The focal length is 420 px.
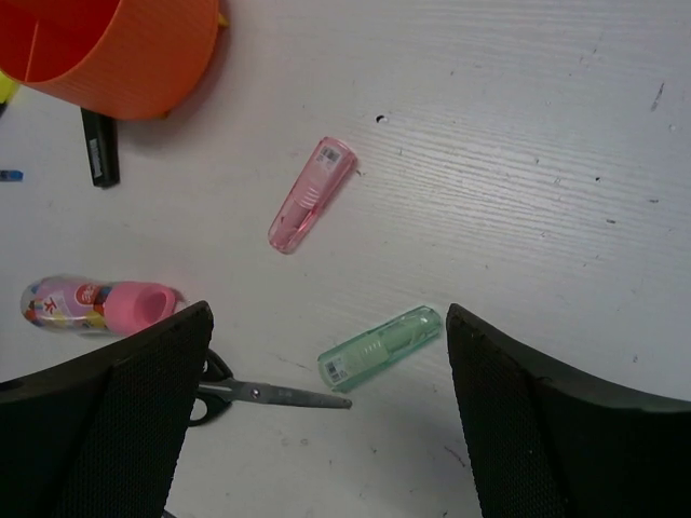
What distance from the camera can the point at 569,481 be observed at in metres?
0.068

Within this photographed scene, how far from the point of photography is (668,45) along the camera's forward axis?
218 mm

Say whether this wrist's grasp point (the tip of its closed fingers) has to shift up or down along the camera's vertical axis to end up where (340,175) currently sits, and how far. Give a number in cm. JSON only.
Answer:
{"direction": "up", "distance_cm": 7.6}

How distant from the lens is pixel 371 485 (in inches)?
10.75

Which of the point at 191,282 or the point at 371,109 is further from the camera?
the point at 191,282

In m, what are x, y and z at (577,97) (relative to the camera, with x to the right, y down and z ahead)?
(0.129, -0.094, 0.234)

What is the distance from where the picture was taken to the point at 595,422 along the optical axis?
0.061 meters

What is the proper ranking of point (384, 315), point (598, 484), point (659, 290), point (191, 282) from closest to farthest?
1. point (598, 484)
2. point (659, 290)
3. point (384, 315)
4. point (191, 282)

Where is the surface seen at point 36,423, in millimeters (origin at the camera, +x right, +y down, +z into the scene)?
(-48, 25, 65)

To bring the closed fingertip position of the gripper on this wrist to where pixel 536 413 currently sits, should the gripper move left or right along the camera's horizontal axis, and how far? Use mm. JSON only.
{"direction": "right", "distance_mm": 43}

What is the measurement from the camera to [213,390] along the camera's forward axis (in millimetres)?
317

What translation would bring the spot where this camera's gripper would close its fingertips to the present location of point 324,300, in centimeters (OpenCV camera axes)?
(-0.8, 0.7, 14.0)

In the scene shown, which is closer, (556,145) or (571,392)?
(571,392)

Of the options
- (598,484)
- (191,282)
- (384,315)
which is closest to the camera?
(598,484)

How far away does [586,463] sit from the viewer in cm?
6.3

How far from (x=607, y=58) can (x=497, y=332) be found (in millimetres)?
201

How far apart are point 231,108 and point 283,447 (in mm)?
254

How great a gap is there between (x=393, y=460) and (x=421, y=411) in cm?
3.8

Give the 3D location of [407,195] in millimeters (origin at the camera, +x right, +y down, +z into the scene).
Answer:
(39, -44, 269)

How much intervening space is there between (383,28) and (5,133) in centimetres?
40.3

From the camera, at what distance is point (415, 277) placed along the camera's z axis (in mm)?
266

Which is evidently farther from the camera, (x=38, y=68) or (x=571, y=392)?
(x=38, y=68)

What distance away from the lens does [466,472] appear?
0.823 ft

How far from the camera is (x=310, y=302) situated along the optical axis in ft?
0.962

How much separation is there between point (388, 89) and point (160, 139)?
196 millimetres

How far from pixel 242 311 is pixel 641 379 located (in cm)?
25.2

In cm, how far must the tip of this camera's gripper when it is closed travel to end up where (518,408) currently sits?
7.6
